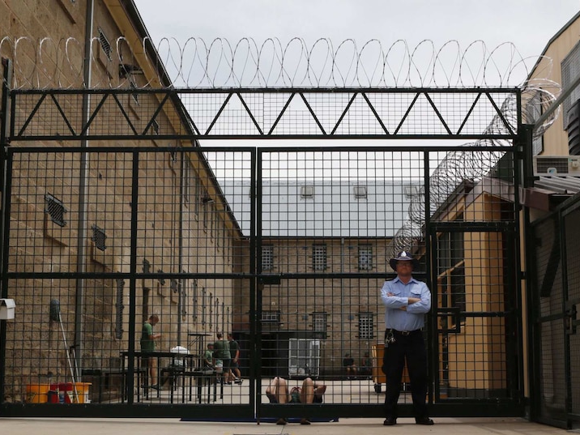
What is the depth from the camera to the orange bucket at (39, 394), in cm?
1035.2
